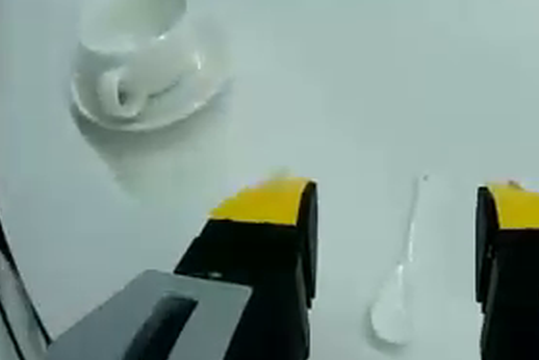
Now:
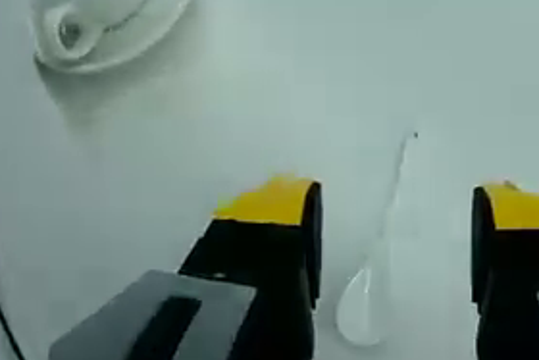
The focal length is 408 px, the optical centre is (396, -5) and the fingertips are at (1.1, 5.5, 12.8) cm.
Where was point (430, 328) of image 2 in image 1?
[438, 332]
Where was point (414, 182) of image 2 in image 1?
[427, 214]
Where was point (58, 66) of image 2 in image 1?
[108, 123]
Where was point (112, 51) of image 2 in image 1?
[157, 113]
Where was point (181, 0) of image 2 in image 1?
[220, 74]
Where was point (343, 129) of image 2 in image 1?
[364, 174]
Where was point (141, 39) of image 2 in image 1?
[185, 104]
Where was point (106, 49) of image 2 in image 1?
[152, 111]
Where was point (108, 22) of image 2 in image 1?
[154, 88]
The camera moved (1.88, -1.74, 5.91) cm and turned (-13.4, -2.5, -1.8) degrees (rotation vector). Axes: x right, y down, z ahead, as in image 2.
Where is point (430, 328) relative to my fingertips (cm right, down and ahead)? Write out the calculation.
Same point in image 1: (438, 332)
Lens distortion: significant, but it mostly cancels in the depth
Without the rotation = (438, 332) rotated by (13.4, 2.5, 1.8) degrees = (441, 198)
Parallax in y = 198 - 328 = -130 px
Pixels from centre = 198 - (-5) = 203 px
Depth = (focal length * move down - pixels from centre * move ahead) / parallax = (408 * (-1.74) - 203 * 5.91) / (-130) = (-709.92 - 1199.73) / (-130) = -1909.65 / (-130) = 14.7 cm
Right of the camera ~ 1.6 cm
Down from the camera ~ 16.0 cm
Offset = (right, down, depth) - fingertips = (1.6, 16.0, 14.7) - (1.1, 5.5, 12.8) = (0.5, 10.5, 1.9) cm
Between the fingers? no
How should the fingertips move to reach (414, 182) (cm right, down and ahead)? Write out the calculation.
Same point in image 1: (427, 214)
Lens distortion: too large to triangulate
Depth ~ 20.3 cm
Right of the camera ~ 1.0 cm
Down from the camera ~ 10.1 cm
Offset = (right, down, depth) - fingertips = (1.0, 10.1, 20.3) - (1.1, 5.5, 12.8) = (-0.1, 4.6, 7.5) cm
Between the fingers? no
